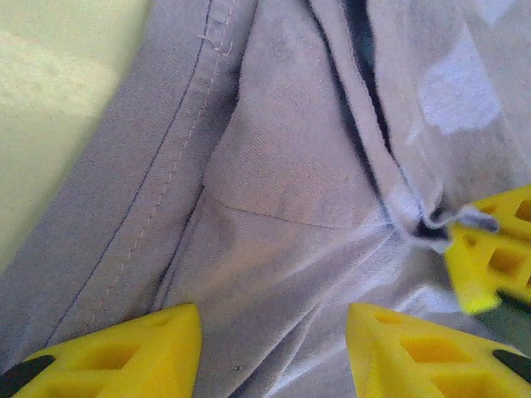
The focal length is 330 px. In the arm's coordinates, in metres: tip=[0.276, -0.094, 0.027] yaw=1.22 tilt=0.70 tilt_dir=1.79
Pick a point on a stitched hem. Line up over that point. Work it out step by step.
Stitched hem: at (192, 123)
Spot straight below the gripper: (254, 308)
Gap right in the image ~ -0.017 m
Gap up in the image ~ 0.056 m
Image right, in the arm's axes = (cos(yaw), sin(yaw)) = (cos(1.22), sin(1.22)) = (0.344, 0.939)
Image up, in the arm's axes = (-sin(yaw), cos(yaw)) = (-0.939, 0.344)
Move = gap right * image right + gap up * image up = -0.017 * (0.344, 0.939) + 0.056 * (-0.939, 0.344) = (-0.058, 0.003) m
Target = tip + move = (0.276, -0.094) + (-0.058, 0.003) = (0.218, -0.091) m
Distance to move = sqrt((-0.058)**2 + 0.003**2) = 0.058 m
Already lined up (within 0.02 m)? 0.058 >= 0.02, so no
